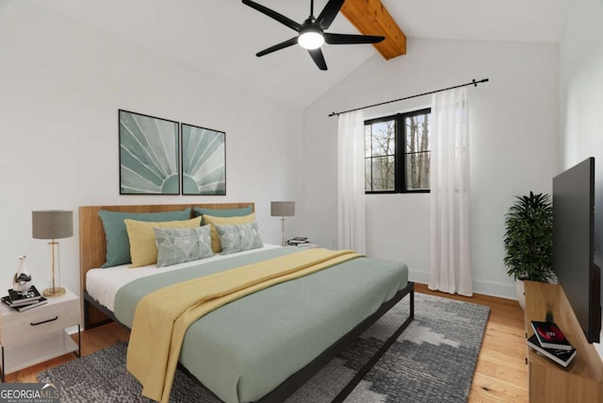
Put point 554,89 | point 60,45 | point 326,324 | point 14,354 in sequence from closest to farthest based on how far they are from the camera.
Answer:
1. point 326,324
2. point 14,354
3. point 60,45
4. point 554,89

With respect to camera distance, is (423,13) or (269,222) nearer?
(423,13)

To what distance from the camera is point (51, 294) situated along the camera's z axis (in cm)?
211

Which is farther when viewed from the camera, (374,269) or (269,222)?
(269,222)

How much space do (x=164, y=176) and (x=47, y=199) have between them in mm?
1026

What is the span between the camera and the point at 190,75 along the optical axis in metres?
3.40

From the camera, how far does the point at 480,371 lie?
1.93 metres

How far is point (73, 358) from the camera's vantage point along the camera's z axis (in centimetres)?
209

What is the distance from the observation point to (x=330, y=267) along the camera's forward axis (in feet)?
7.89

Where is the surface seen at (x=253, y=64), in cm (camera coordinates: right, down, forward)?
(-61, -175, 368)

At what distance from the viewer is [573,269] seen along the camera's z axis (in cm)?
143

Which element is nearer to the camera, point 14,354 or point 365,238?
point 14,354

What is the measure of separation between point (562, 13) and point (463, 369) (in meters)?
3.06

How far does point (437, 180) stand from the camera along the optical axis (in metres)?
3.58

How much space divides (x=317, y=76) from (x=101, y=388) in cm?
420

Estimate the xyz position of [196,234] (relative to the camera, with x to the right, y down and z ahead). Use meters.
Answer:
(-1.01, 0.32, 2.76)

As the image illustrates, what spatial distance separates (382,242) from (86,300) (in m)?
3.51

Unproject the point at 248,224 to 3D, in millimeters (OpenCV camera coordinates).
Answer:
(-618, 262, 3340)

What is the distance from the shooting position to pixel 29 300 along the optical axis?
1936mm

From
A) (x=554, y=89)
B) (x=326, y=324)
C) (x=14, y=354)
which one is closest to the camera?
(x=326, y=324)

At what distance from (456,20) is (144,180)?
12.4 ft

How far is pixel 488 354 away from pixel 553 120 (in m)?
2.47

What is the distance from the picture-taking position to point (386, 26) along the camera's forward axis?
3326 millimetres
